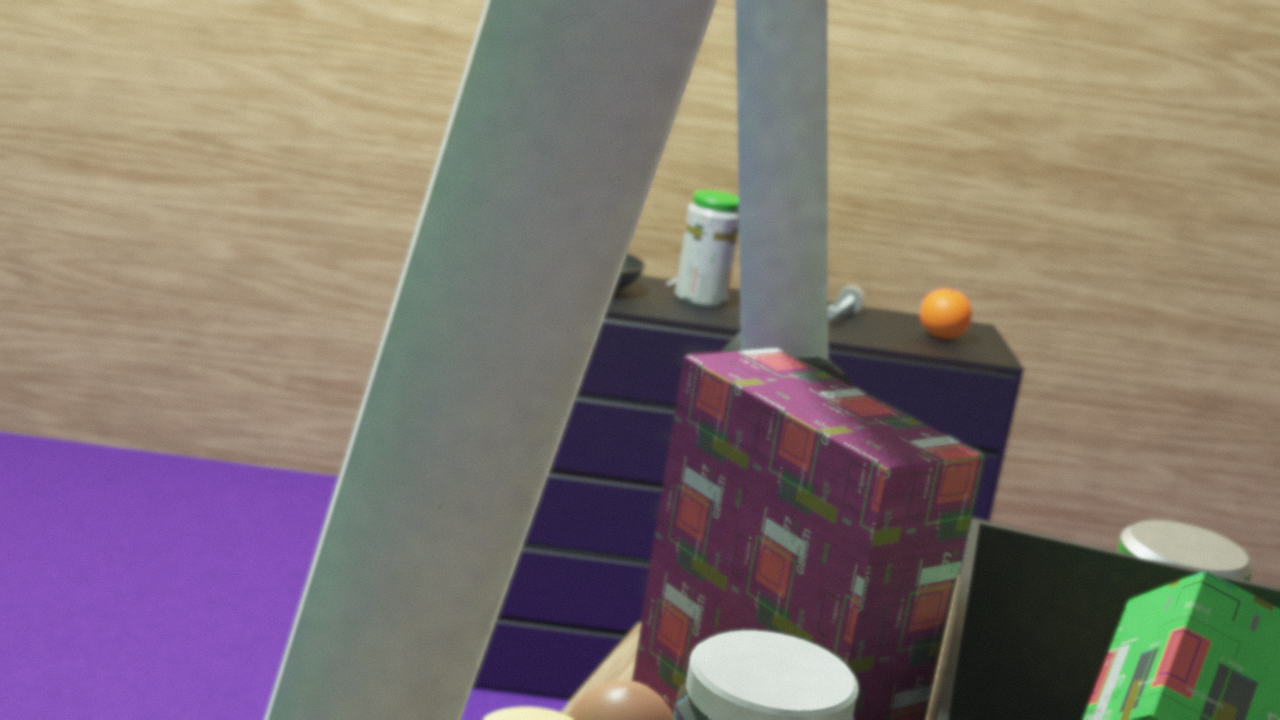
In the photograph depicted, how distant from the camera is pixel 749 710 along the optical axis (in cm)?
68.5

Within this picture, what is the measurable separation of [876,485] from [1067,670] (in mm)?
251

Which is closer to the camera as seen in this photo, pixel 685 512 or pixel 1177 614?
pixel 1177 614

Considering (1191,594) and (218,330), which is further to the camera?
(218,330)

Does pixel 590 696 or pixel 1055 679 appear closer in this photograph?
pixel 590 696

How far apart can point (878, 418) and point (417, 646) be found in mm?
415

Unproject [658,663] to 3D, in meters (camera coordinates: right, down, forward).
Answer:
(0.010, 0.161, 0.938)

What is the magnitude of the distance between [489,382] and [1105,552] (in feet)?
1.93

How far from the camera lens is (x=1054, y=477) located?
10.425ft

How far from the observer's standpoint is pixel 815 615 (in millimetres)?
833

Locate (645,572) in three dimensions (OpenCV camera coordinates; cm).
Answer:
(0.8, 29.5, 244.9)

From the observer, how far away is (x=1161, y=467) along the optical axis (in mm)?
3174

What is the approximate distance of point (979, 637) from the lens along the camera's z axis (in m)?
0.98

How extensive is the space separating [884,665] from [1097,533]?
8.172 ft

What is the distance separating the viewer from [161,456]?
3.13m

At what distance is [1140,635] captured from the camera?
793 millimetres

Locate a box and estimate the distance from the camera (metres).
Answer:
[805,528], 0.835 metres

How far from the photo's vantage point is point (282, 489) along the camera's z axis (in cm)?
307.1
